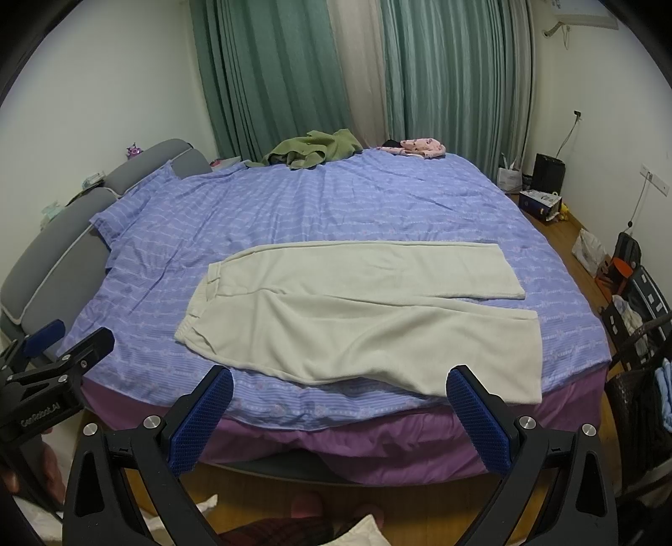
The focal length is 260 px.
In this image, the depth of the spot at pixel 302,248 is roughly 77.6 cm.
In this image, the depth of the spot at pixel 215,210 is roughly 110.4 cm.
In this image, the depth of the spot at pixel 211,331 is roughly 59.0 cm.
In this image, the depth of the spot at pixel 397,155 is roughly 145.6 cm.
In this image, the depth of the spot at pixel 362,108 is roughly 195.4 cm.
